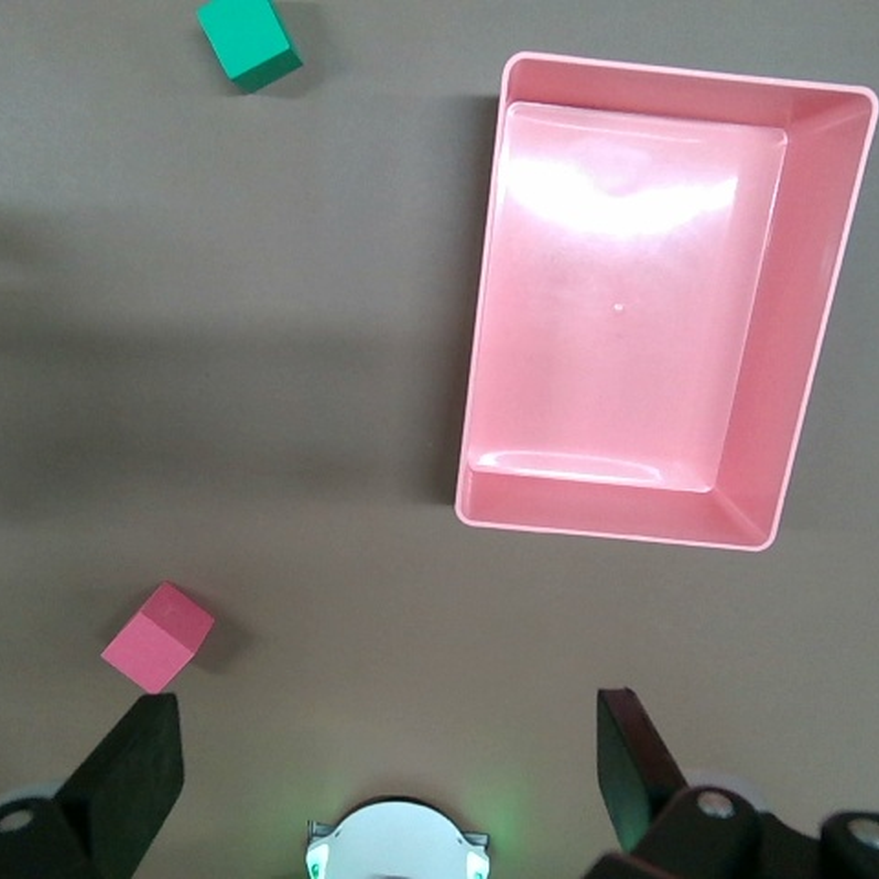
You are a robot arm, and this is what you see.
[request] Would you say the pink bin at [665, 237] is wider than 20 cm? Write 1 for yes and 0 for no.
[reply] 1
